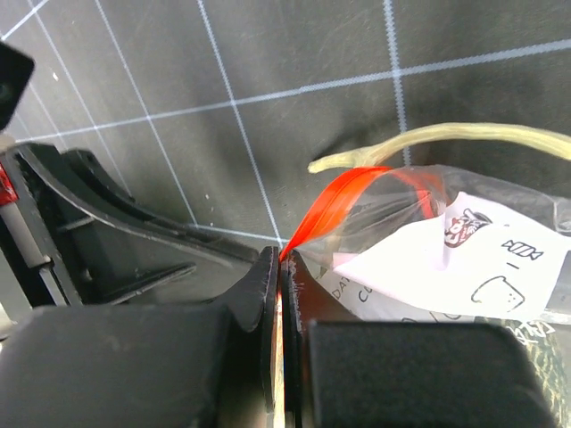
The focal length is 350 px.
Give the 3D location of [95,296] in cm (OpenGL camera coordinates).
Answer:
(-8.7, -3.8, -15.7)

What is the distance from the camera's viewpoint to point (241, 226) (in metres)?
0.295

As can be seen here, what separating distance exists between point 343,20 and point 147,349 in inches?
6.58

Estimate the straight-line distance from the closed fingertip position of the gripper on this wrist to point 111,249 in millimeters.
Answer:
78

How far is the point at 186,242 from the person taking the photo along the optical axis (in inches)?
6.42

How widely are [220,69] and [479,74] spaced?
146 millimetres

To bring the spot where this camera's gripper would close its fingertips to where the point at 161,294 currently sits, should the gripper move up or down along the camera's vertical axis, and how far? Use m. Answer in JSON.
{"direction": "down", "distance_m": 0.021}

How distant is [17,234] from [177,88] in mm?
148

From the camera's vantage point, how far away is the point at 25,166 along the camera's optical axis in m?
0.141

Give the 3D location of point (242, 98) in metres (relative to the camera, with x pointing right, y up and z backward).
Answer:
(-0.028, 0.073, -0.220)

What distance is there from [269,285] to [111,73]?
270mm

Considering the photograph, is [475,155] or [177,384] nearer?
[177,384]

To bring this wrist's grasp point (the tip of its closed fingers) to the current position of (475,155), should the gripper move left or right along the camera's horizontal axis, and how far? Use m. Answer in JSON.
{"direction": "right", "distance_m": 0.088}

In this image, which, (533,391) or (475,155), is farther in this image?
(475,155)

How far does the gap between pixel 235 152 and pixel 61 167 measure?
119 mm

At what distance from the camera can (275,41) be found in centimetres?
18.5

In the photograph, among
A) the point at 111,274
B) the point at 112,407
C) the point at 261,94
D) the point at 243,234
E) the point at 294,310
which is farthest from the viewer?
the point at 243,234

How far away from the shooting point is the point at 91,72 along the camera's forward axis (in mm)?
305

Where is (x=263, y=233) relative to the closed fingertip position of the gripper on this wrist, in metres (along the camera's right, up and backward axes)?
(-0.016, 0.002, -0.132)

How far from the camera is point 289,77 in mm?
191

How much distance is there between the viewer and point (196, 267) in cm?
16.7

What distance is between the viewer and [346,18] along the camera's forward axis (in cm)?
15.8

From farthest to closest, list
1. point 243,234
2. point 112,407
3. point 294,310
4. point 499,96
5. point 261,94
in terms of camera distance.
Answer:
point 243,234, point 261,94, point 499,96, point 294,310, point 112,407

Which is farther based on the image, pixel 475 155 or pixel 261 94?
pixel 261 94

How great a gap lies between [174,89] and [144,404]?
10.13 inches

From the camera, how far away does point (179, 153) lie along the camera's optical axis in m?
0.292

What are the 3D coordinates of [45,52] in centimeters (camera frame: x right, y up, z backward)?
(-23.3, 15.6, -33.4)
